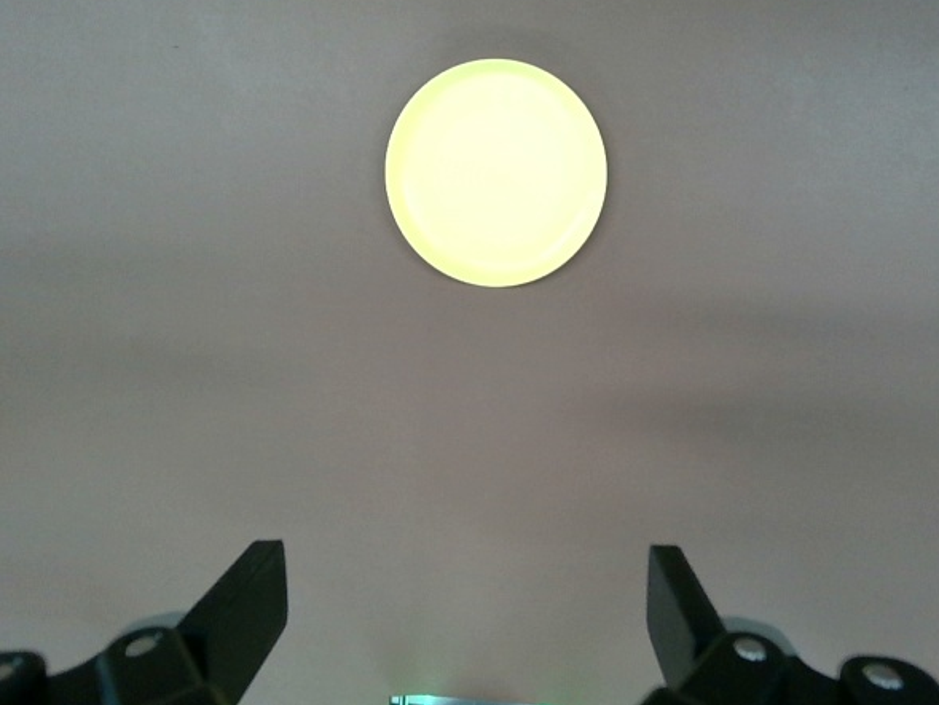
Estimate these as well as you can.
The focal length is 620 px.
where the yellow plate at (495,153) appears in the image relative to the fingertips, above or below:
Above.
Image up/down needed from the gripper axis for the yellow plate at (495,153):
Up.
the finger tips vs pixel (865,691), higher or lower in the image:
Higher.
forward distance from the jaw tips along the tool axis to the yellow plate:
38 cm.
